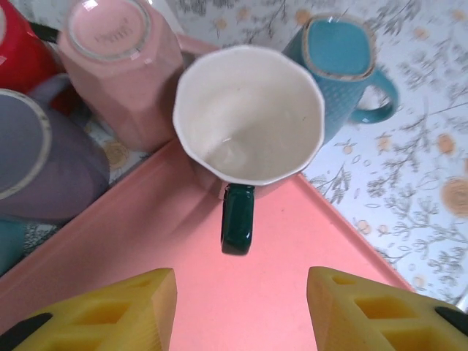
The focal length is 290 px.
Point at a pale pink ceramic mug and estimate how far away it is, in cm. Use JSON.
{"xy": [121, 51], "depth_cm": 16.3}
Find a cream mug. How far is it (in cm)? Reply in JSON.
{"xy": [247, 120], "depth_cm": 21.7}
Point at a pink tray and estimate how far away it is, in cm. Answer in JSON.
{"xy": [156, 221], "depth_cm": 24.6}
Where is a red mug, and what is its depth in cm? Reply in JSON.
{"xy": [28, 63], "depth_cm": 20.3}
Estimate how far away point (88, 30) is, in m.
0.165
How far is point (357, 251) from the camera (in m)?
0.253
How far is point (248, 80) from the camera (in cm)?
18.0
